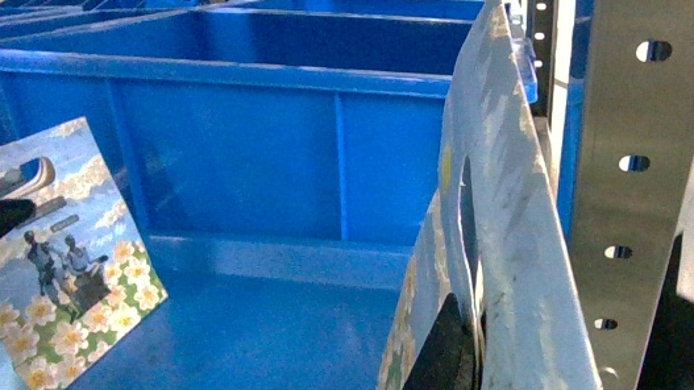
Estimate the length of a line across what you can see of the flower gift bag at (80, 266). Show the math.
Real span ≈ 17.3 cm
Edge pixels: (80, 119), (80, 374)
Apparent span = 374 − 119 = 255 px
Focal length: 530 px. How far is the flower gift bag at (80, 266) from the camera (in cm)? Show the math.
Distance = focal length × real span ÷ apparent span = 530 × 17.3 ÷ 255 = 36.0 cm
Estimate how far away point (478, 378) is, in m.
0.078
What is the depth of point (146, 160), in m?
0.444
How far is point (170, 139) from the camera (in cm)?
43.1
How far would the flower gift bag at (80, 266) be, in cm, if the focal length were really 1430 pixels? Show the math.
Distance = focal length × real span ÷ apparent span = 1430 × 17.3 ÷ 255 = 97.0 cm
